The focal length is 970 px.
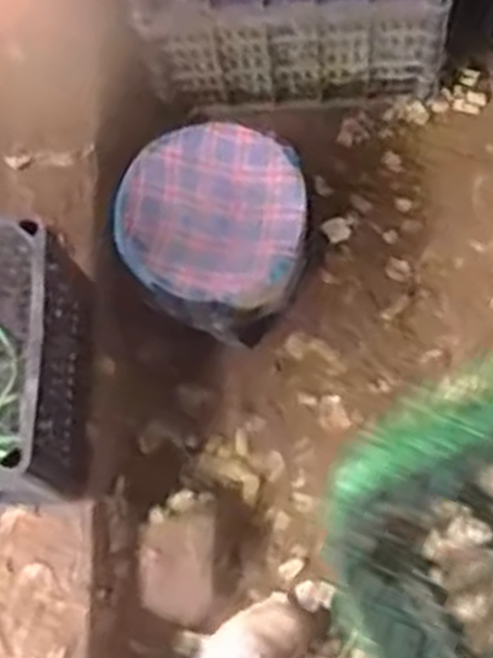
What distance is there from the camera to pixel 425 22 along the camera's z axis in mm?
1316

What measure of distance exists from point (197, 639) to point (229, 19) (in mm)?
812

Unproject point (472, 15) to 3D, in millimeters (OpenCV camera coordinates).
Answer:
(350, -487, 1481)

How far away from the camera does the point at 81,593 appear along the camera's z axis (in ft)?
3.92

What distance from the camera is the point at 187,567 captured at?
1258 mm

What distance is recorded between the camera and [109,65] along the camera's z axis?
1.32m

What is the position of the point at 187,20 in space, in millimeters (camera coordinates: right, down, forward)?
(-77, -407, 1287)

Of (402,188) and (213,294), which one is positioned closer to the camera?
(213,294)

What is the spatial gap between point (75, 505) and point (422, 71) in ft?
2.57

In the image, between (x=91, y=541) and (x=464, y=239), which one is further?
(x=464, y=239)

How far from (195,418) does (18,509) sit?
26.6cm

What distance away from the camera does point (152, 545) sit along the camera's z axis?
4.129ft

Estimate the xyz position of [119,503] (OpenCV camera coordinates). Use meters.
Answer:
(-0.163, 0.227, 1.281)

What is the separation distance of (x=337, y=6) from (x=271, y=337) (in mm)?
464

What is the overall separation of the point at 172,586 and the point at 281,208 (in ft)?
1.67

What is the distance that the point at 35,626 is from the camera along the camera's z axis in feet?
3.87

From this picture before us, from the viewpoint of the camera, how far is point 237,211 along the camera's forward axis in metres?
1.31

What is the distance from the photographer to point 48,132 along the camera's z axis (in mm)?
1380

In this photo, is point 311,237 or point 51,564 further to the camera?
point 311,237

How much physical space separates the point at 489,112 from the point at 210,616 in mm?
841

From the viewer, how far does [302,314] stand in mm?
1392
